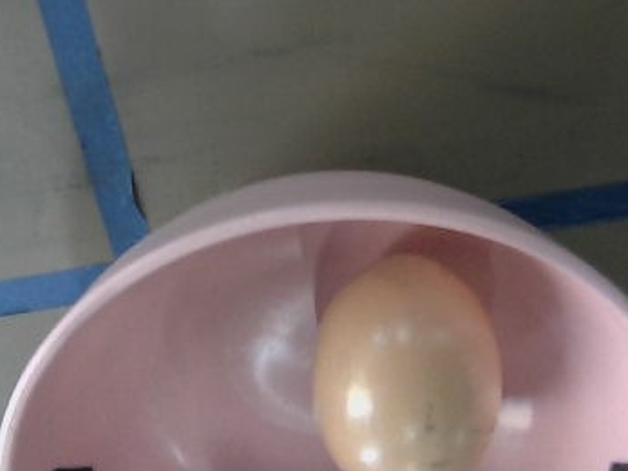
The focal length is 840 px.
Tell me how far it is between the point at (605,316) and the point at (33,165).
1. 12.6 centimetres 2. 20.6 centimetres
1
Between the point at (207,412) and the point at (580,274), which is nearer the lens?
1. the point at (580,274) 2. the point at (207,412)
1
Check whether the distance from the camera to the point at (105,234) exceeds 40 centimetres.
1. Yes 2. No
2
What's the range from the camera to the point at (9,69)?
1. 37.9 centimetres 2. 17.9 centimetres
2
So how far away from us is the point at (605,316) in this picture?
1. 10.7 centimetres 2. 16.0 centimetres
2
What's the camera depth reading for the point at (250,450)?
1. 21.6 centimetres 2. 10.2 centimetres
1
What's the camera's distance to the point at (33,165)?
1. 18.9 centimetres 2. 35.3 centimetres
1
